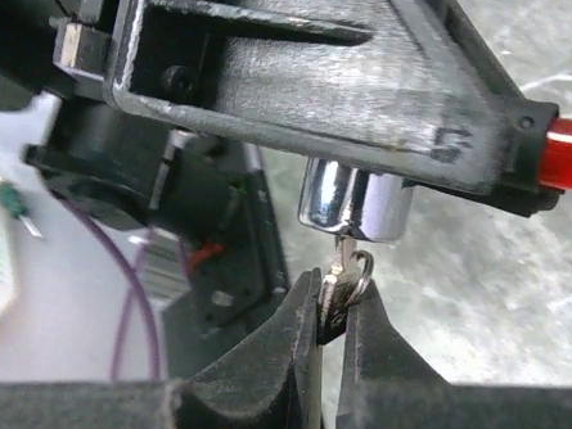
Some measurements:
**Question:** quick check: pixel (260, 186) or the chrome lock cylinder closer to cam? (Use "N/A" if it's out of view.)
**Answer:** chrome lock cylinder

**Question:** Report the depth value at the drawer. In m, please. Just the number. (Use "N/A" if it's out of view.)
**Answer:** N/A

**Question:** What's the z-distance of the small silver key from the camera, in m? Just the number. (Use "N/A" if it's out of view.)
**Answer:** 0.124

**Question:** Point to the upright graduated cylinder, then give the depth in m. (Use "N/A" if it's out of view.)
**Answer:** N/A

